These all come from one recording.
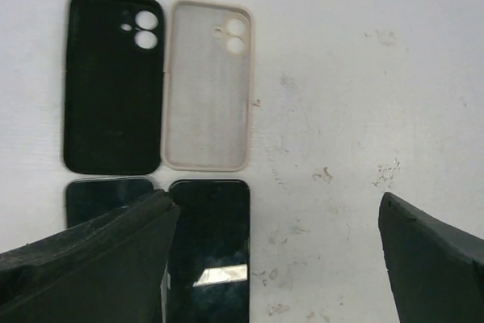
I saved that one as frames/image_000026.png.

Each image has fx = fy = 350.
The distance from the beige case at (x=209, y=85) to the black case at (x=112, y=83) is 8.1 cm.
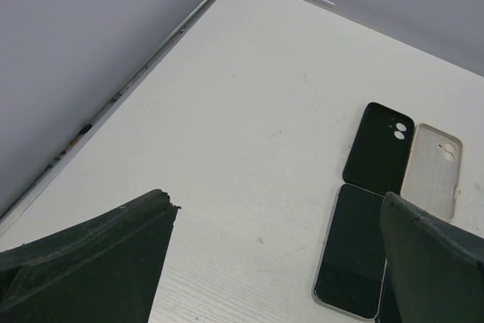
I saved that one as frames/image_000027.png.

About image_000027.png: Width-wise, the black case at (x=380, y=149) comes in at 7.8 cm.
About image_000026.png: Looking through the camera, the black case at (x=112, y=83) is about 29.3 cm away.
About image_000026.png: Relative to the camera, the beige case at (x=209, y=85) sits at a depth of 31.8 cm.
